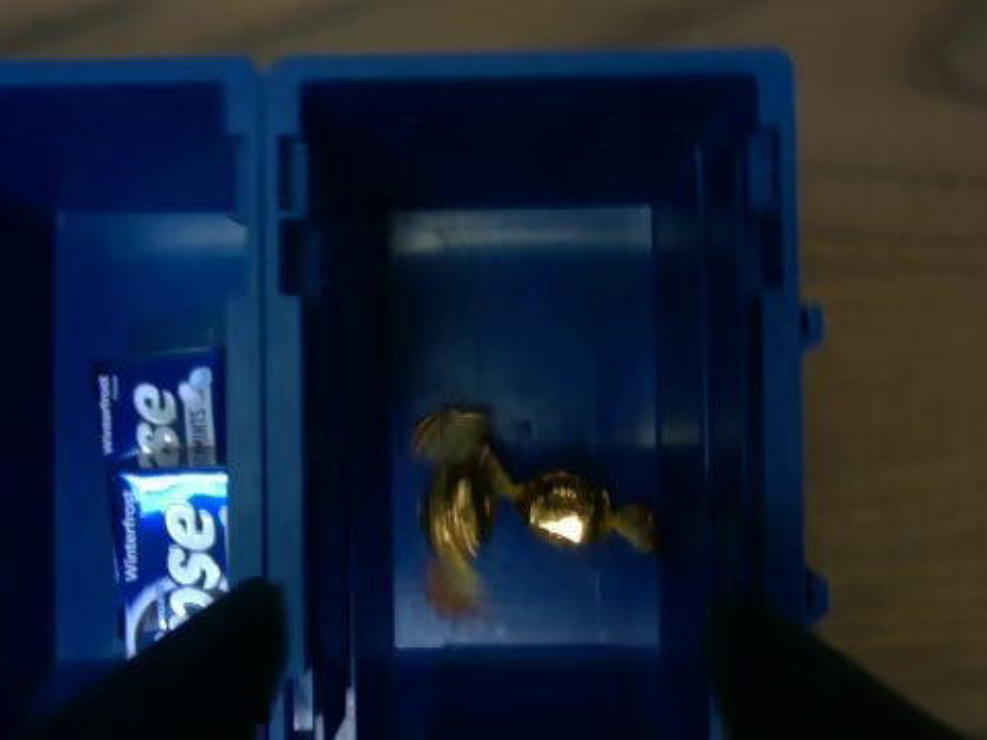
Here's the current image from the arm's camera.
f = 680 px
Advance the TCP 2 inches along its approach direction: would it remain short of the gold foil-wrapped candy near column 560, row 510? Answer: yes
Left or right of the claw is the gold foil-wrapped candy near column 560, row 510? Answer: right
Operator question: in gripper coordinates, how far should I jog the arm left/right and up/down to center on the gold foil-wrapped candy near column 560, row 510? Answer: right 0.6 inches; down 2.0 inches
